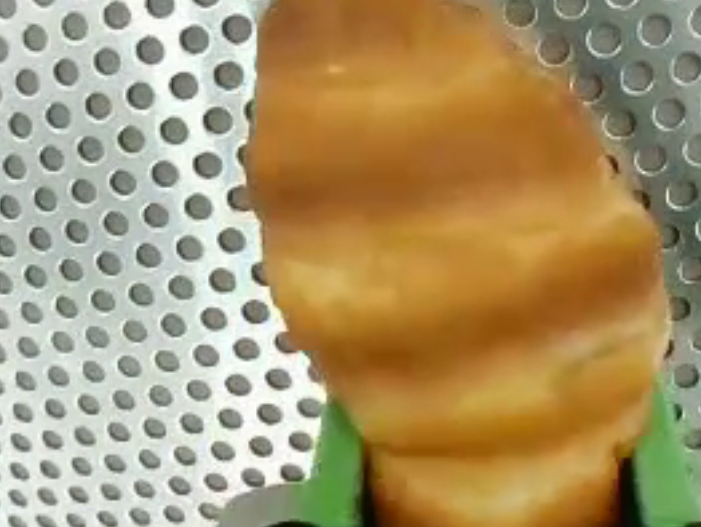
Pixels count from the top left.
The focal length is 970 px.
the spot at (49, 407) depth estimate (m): 0.191
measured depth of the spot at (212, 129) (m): 0.161
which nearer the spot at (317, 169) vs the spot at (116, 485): spot at (317, 169)
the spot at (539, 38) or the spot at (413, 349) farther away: spot at (539, 38)
